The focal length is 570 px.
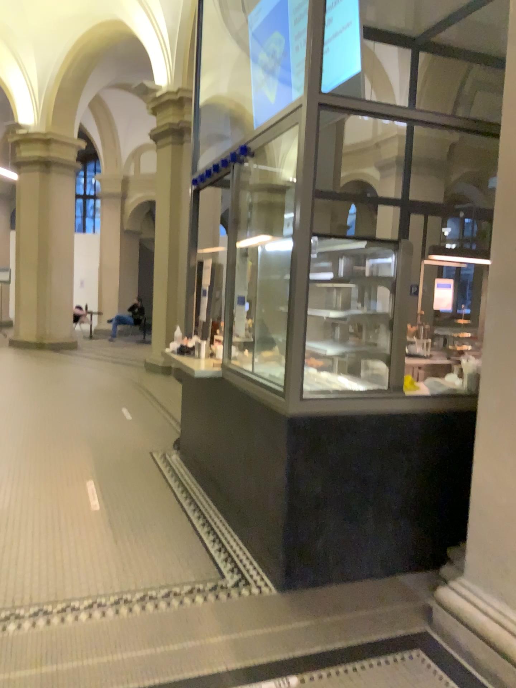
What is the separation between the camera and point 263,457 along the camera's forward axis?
316 cm

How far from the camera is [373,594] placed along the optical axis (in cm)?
297

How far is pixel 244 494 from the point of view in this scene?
11.5 ft

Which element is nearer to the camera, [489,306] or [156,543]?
[489,306]

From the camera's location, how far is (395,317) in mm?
3309

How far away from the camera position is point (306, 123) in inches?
111

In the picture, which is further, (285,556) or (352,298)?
(352,298)

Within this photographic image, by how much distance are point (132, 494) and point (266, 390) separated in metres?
1.59

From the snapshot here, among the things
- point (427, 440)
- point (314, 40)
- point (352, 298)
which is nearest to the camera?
point (314, 40)

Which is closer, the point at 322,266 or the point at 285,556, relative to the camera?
the point at 285,556

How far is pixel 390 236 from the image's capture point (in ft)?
10.8

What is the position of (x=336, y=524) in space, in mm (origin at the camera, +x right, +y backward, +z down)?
(428, -3105, 1016)

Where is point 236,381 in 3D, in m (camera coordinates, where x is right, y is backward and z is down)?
(-0.13, -3.55, 0.28)

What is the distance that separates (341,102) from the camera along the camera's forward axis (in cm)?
294

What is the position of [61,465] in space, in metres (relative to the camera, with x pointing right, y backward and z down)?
(-1.59, -4.67, 1.05)

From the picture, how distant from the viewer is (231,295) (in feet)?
13.0

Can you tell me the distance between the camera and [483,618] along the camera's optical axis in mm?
2396

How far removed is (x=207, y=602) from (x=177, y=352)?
1916 mm

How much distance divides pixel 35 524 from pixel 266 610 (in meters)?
1.66

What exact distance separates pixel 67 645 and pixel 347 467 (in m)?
1.57

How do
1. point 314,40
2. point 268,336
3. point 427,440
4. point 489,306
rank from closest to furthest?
point 489,306, point 314,40, point 427,440, point 268,336

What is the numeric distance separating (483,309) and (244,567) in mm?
1877

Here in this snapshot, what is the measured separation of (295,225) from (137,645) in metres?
2.05
